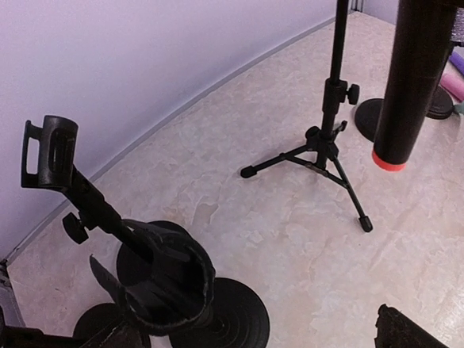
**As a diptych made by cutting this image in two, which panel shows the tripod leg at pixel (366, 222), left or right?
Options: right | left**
right

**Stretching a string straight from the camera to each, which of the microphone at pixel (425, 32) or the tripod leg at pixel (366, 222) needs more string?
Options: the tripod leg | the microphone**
the tripod leg

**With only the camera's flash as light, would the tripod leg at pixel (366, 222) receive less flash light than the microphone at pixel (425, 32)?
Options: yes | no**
yes

